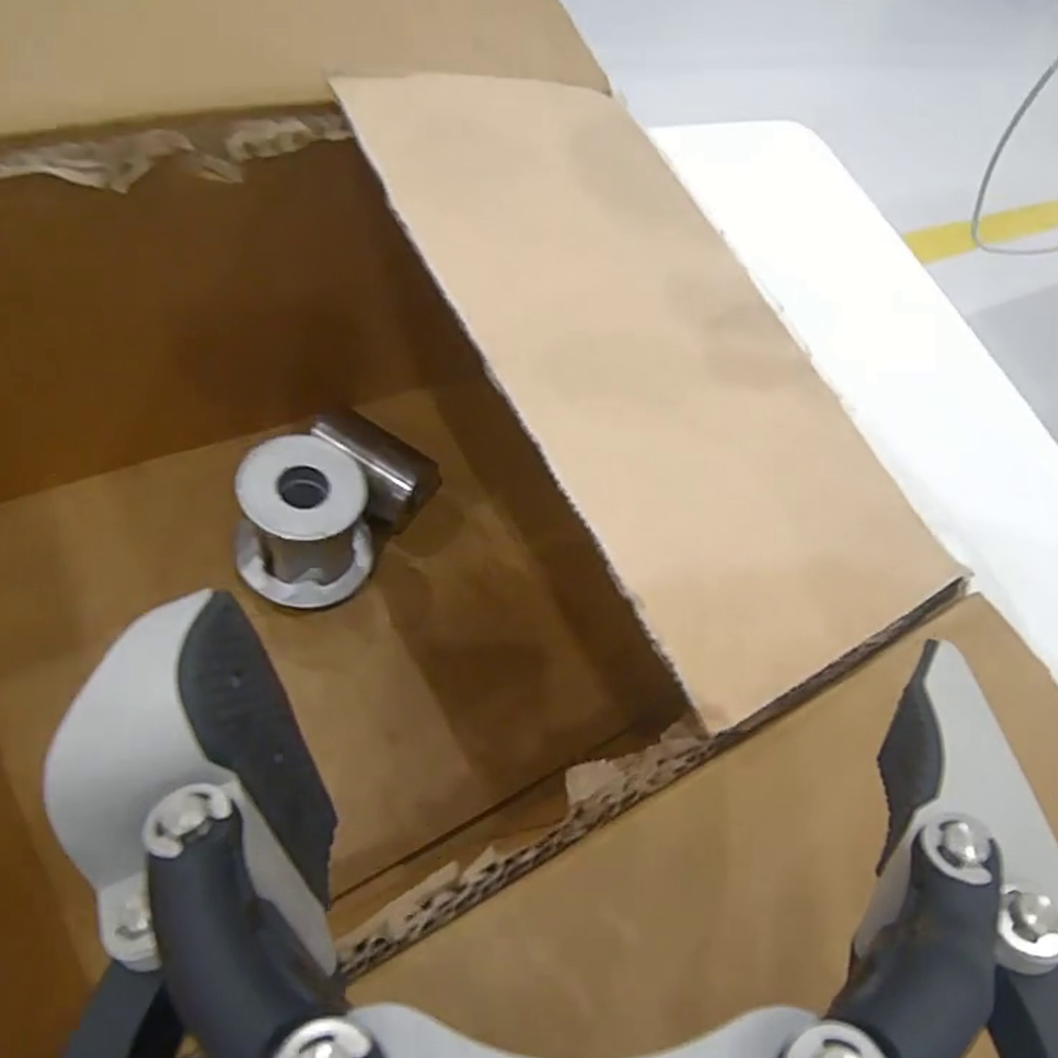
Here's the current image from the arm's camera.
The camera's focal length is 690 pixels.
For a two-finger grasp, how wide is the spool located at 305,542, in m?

0.044 metres.

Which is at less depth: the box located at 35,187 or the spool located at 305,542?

The box.

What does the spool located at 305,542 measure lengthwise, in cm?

7.4 centimetres.

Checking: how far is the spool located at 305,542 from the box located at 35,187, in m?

0.130 metres.

